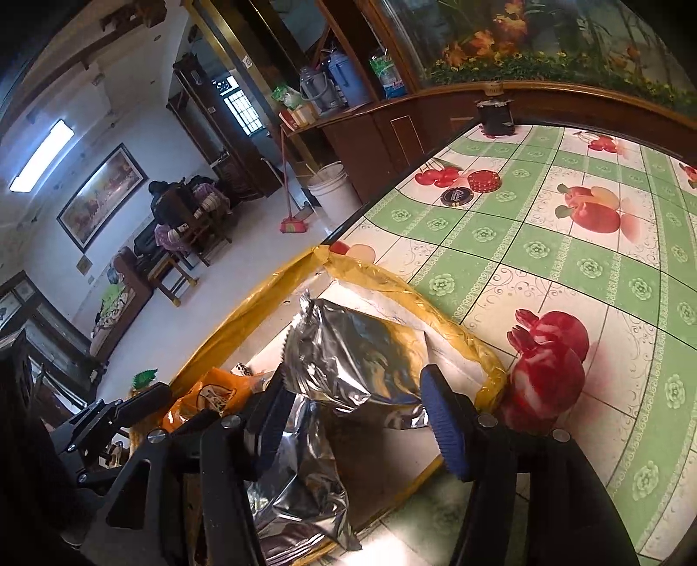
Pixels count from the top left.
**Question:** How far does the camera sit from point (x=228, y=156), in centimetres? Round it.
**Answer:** 314 centimetres

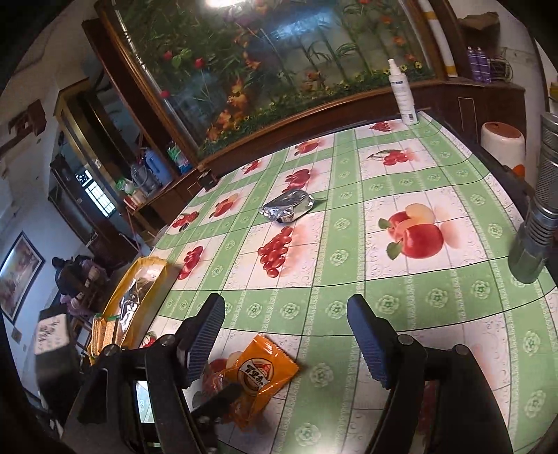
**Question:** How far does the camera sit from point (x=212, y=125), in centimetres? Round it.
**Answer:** 129 centimetres

